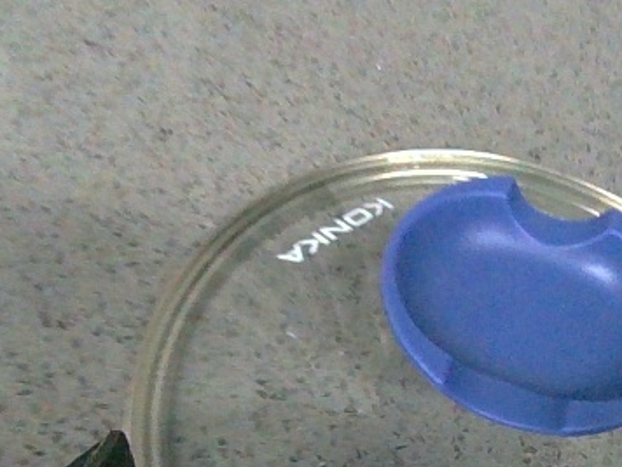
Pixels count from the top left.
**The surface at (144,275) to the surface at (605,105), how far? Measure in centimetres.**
17.6 cm

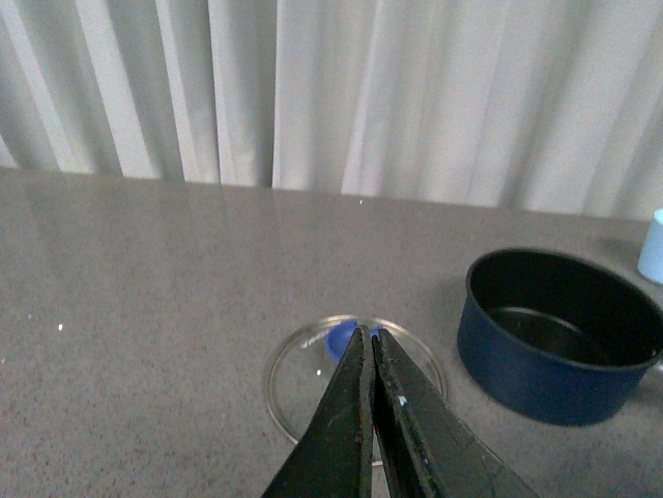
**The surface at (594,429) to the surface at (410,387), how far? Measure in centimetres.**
37.2 cm

